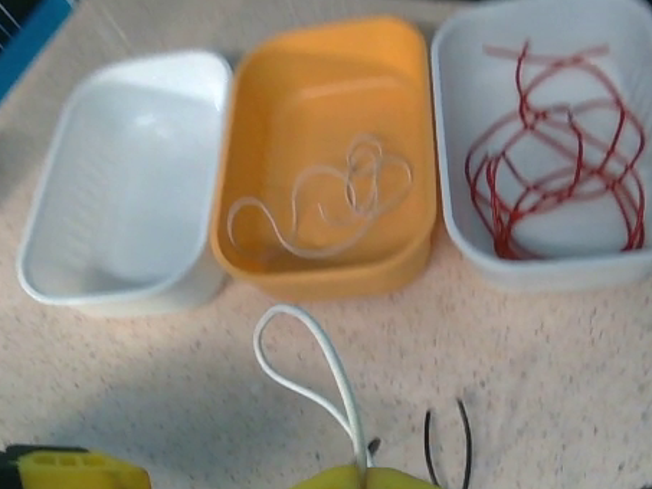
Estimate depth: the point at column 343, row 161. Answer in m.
Its depth is about 0.497 m.
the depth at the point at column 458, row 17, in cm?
Looks like 46.1 cm.
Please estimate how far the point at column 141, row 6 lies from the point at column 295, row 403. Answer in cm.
That's roughly 53.5 cm.
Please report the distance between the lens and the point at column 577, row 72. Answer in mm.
Its depth is about 479 mm.
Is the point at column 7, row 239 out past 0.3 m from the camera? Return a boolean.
True
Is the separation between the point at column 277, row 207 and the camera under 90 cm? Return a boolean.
True
